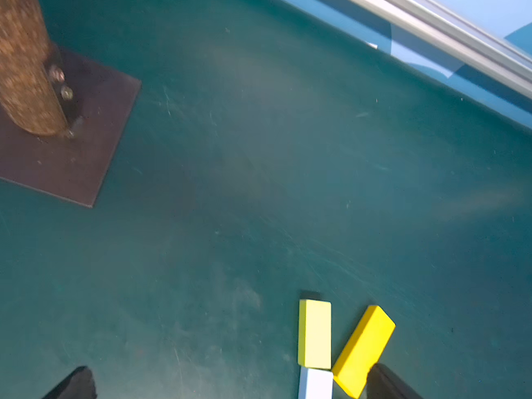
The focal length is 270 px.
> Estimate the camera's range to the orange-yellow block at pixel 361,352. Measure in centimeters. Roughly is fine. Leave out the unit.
28
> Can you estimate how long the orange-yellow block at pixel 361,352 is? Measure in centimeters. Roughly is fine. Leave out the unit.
9
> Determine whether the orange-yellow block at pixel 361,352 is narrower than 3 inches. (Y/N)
Y
